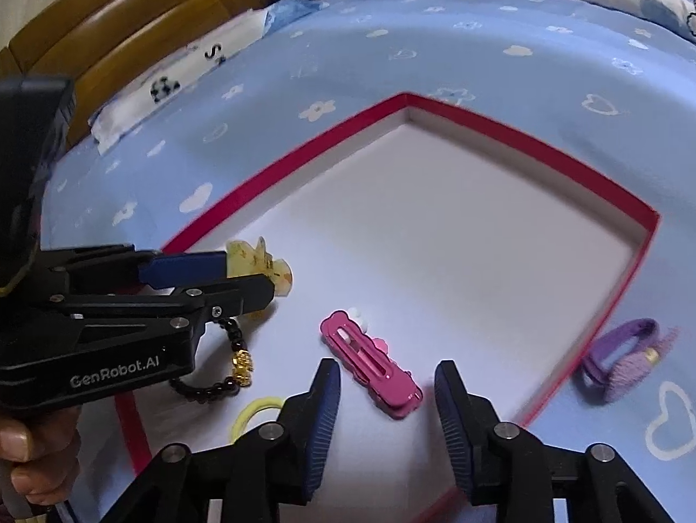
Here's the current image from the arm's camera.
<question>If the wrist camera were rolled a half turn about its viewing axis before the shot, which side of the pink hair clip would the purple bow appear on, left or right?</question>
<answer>left</answer>
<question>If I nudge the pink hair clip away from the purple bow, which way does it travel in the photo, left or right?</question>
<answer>left</answer>
